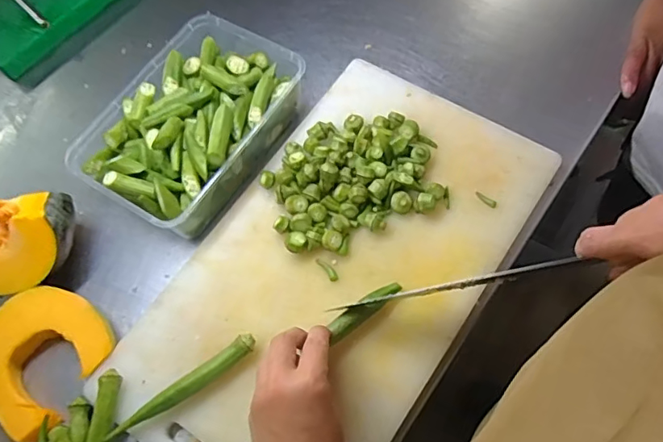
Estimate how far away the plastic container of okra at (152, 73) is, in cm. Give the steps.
Edge pixels: (268, 39), (121, 206)
Actual size ≈ 22.7 cm
Size in pixels = √((268 − 121)² + (206 − 39)²) = 222 px
Focal length ≈ 520 px
Distance = focal length × actual size / size in pixels = 520 × 22.7 / 222 = 53.2 cm
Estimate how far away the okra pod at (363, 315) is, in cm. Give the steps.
Edge pixels: (329, 338), (399, 285)
Actual size ≈ 7.7 cm
Size in pixels = √((399 − 329)² + (338 − 285)²) = 88 px
Distance = focal length × actual size / size in pixels = 520 × 7.7 / 88 = 45.5 cm
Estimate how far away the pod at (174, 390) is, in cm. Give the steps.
Edge pixels: (107, 440), (252, 338)
Actual size ≈ 15.0 cm
Size in pixels = √((252 − 107)² + (440 − 338)²) = 177 px
Distance = focal length × actual size / size in pixels = 520 × 15.0 / 177 = 44.1 cm
